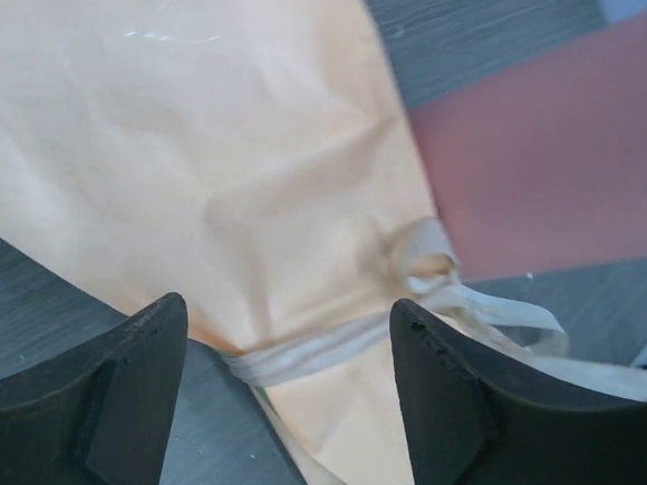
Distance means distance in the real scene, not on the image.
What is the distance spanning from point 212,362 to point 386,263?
123 millimetres

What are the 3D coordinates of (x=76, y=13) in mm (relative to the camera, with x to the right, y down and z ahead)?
(-82, -76, 154)

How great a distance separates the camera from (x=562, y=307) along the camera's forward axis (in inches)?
18.68

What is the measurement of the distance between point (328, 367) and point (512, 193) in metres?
0.123

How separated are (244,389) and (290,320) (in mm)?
82

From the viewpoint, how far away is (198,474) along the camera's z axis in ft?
0.906

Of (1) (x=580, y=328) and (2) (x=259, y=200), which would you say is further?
(1) (x=580, y=328)

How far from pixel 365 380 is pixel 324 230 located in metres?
0.090

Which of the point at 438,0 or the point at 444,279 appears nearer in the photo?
the point at 444,279

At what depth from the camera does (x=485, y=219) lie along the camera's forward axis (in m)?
0.247

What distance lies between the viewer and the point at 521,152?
22.2cm

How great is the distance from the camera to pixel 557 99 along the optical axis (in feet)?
0.691

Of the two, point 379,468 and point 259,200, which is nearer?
point 259,200

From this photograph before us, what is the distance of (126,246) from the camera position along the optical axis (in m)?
0.178

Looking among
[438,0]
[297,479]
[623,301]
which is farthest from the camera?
[623,301]

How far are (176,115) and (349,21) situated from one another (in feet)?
0.371

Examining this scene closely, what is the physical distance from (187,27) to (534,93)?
0.504 ft

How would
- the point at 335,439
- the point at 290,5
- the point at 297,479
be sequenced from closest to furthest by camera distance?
the point at 290,5 < the point at 335,439 < the point at 297,479

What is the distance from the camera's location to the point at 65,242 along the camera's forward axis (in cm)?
16.2

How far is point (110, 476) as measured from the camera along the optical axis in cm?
8.5

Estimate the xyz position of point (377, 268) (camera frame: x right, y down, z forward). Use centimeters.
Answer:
(2.7, 1.3, 25.2)

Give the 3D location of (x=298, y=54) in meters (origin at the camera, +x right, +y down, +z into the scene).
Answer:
(-0.012, -0.091, 0.232)

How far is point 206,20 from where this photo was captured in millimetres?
200
